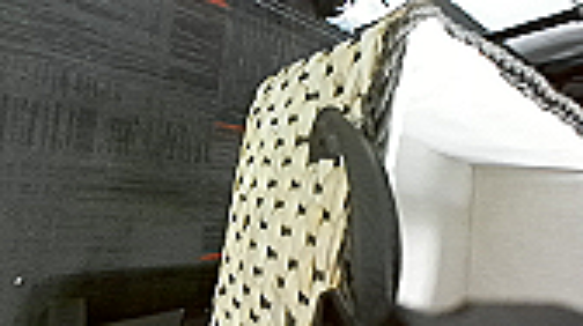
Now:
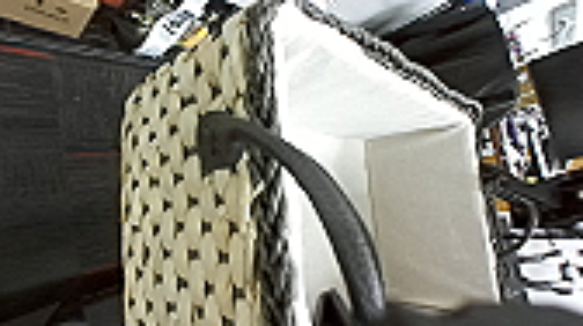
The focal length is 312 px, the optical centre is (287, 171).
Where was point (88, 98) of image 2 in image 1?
[251, 63]
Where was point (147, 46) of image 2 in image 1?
[344, 17]
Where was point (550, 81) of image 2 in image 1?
out of view
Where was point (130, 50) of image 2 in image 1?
[322, 17]
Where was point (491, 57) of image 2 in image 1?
out of view
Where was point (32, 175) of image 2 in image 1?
[182, 138]
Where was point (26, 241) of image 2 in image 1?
[160, 208]
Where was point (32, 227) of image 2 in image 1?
[170, 195]
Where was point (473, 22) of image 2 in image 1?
out of view
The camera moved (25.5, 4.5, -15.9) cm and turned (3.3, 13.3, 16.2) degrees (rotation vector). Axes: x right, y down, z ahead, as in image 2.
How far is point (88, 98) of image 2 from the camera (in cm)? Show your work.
In image 1: (251, 63)
Lens distortion: small
Corrected for the turn = (251, 63) rotated by (-3.3, -13.3, -16.2) degrees = (148, 102)
Shift in x = 148 - 88 = 60 px
Pixels from centre = 148 - 287 = -139 px
Depth = (focal length * move right - pixels from centre * move ahead) / shift = (312 * 25.5 - (-139) * (-15.9)) / 60 = (7956 - 2210.1) / 60 = 5745.9 / 60 = 95.8 cm
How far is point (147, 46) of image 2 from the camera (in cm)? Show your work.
In image 1: (344, 17)
Lens distortion: small
Corrected for the turn = (344, 17) rotated by (-3.3, -13.3, -16.2) degrees = (230, 39)
Shift in x = 230 - 147 = 83 px
Pixels from centre = 230 - 287 = -57 px
Depth = (focal length * move right - pixels from centre * move ahead) / shift = (312 * 25.5 - (-57) * (-15.9)) / 83 = (7956 - 906.3) / 83 = 7049.7 / 83 = 84.9 cm
